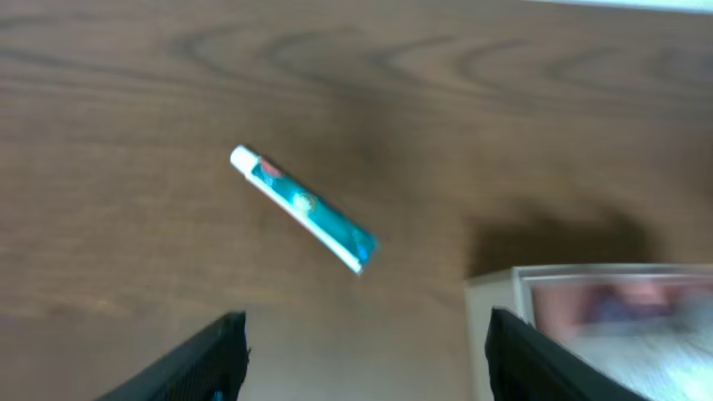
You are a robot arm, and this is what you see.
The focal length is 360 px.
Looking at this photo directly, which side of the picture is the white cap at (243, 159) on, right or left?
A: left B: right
A
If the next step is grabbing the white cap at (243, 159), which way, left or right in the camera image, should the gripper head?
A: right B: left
B
